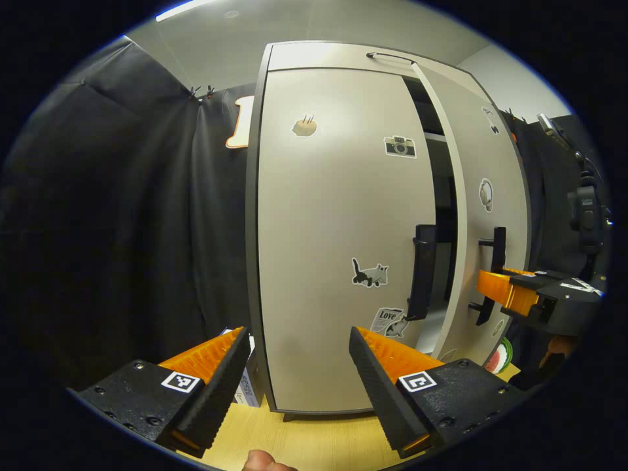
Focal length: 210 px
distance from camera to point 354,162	251 mm
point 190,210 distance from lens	569 mm
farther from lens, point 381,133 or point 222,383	point 381,133
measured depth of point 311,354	273 mm
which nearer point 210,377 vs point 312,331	point 210,377
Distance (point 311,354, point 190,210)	567 mm
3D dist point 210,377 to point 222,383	7 mm
